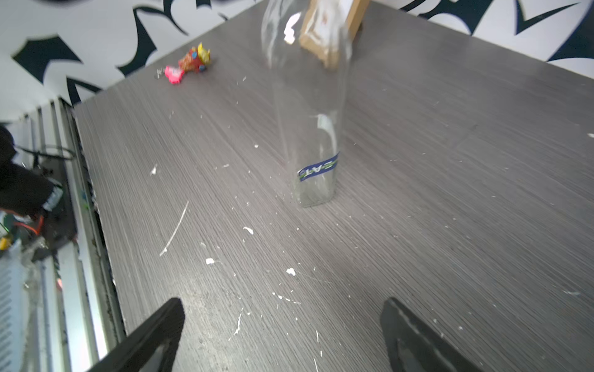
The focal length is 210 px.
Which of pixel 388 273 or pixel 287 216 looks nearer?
pixel 388 273

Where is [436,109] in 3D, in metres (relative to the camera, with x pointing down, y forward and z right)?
(-0.110, 0.335, 0.215)

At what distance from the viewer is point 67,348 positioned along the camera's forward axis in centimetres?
23.3

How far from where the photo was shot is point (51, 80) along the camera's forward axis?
1.520 feet

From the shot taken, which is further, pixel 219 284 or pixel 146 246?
pixel 146 246

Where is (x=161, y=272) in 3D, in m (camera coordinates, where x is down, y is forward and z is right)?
(0.104, 0.262, -0.176)

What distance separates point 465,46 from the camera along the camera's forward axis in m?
0.403

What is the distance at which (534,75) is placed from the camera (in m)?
0.346

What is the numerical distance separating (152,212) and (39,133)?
379 millimetres

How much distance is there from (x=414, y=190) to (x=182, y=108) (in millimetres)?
434

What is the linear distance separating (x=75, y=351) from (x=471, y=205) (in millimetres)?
488

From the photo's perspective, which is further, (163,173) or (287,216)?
(163,173)

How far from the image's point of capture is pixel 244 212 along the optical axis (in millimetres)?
289

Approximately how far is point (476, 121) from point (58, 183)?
2.183ft

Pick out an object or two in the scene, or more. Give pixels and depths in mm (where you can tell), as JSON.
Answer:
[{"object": "label", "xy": [318, 168], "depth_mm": 216}, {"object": "bottle", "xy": [309, 129]}]

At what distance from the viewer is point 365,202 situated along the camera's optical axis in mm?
274

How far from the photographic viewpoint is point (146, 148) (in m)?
0.376

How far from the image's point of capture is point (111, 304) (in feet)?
0.833
